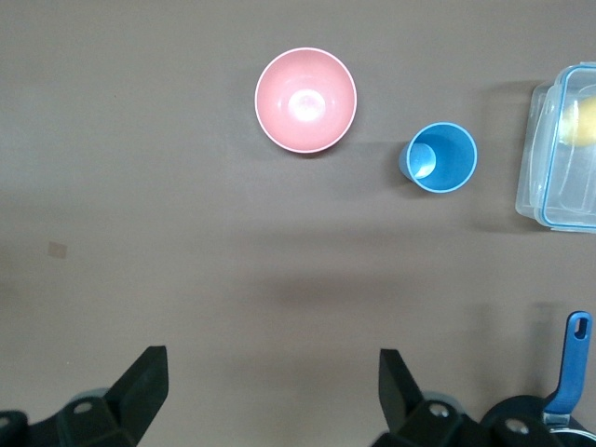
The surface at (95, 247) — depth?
22.5 inches
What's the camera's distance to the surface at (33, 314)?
23.3 inches
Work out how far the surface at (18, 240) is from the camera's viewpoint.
22.7 inches
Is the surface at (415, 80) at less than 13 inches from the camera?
No
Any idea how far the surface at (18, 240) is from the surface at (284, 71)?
19.7 inches
